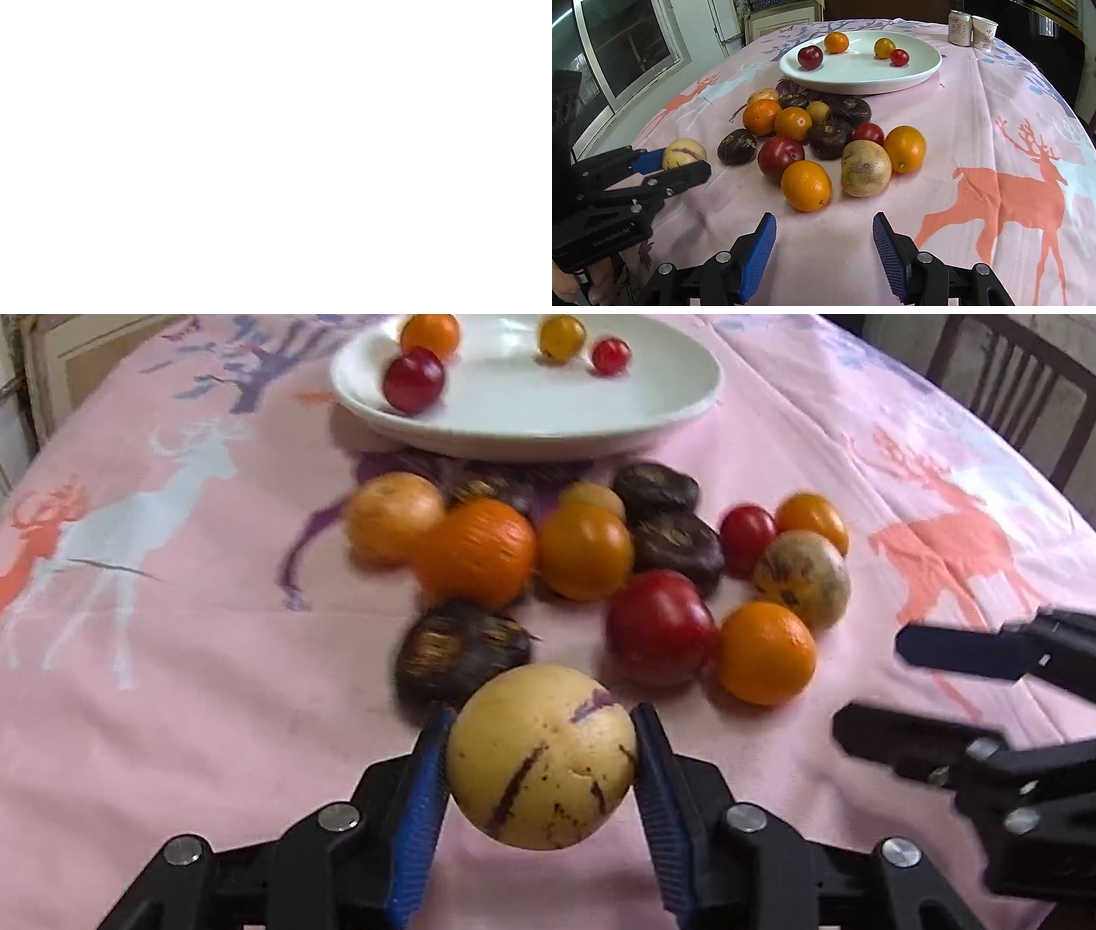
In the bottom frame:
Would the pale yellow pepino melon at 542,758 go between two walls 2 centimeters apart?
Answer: No
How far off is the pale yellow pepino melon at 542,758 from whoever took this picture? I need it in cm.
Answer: Approx. 9.2 centimeters
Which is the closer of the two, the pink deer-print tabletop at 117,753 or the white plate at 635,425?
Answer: The pink deer-print tabletop
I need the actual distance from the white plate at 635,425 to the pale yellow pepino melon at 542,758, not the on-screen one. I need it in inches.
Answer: Approx. 7.5 inches
